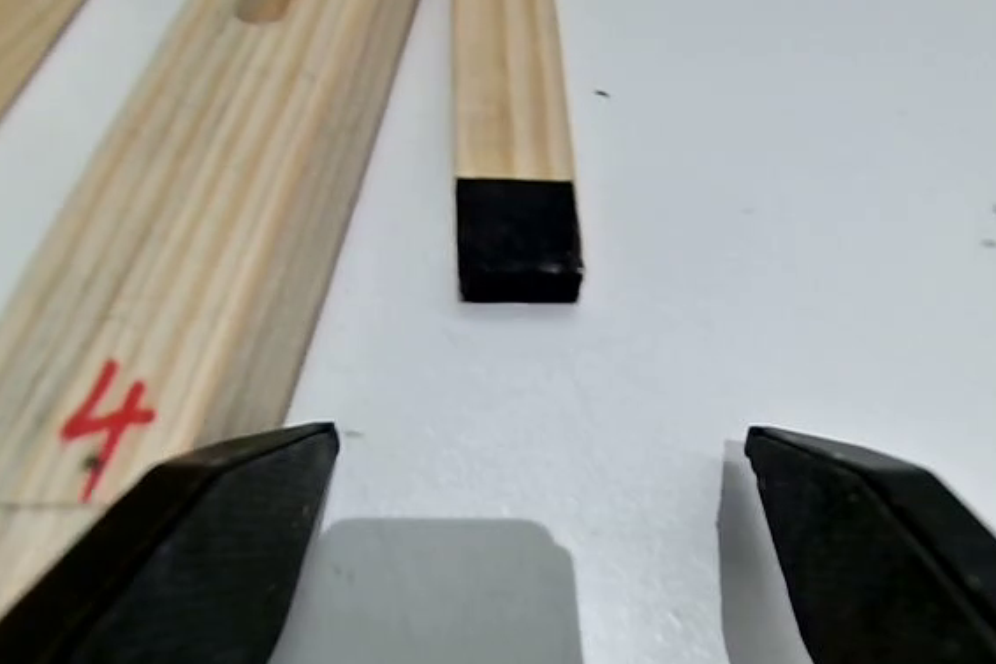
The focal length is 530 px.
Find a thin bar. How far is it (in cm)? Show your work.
Position in the image: (505, 97)
Edge pixels: (455, 130), (569, 127)
Size in pixels = sqrt((569 - 455)**2 + (130 - 127)**2) = 114 px
Physical size ~ 2.8 cm
Distance from the camera = focal length * physical size / size in pixels = 530 * 2.8 / 114 = 13.0 cm
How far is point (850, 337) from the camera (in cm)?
11.9
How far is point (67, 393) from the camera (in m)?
0.091
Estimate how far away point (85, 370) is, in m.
0.093
